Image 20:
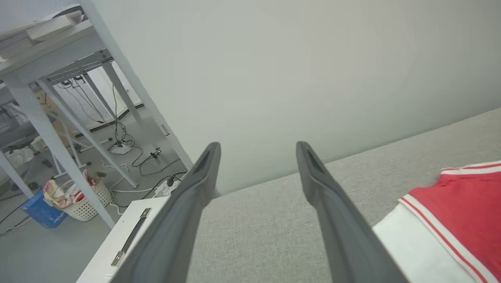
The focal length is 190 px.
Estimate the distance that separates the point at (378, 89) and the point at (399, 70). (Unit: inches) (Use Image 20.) My estimate is 2.4 inches.
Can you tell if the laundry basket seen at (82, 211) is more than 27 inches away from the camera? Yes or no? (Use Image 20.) Yes
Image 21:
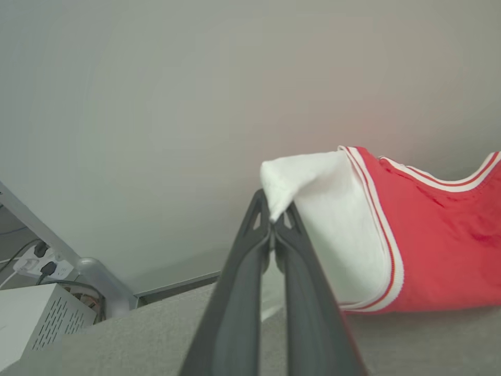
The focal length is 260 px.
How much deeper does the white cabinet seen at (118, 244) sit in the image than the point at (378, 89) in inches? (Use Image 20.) About 5.2 inches further away.
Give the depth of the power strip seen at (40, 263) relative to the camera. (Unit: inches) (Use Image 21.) Close to 30.6 inches.
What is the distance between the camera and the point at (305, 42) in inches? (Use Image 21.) Looks like 11.8 inches.
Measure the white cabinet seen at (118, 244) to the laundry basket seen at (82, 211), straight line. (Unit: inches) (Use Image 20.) About 24.4 inches, straight-line.
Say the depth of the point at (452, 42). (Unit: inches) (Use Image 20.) About 16.4 inches from the camera.
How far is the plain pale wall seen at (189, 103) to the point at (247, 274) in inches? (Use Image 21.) Roughly 11.8 inches in a straight line.
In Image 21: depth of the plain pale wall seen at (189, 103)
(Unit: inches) The plain pale wall seen at (189, 103) sits about 12.8 inches away.
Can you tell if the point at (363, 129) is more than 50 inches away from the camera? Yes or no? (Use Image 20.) No
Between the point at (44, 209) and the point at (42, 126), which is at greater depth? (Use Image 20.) The point at (44, 209) is further.
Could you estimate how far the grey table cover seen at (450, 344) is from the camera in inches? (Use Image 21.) It's roughly 7.7 inches from the lens.
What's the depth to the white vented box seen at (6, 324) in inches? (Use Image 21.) 19.6 inches.
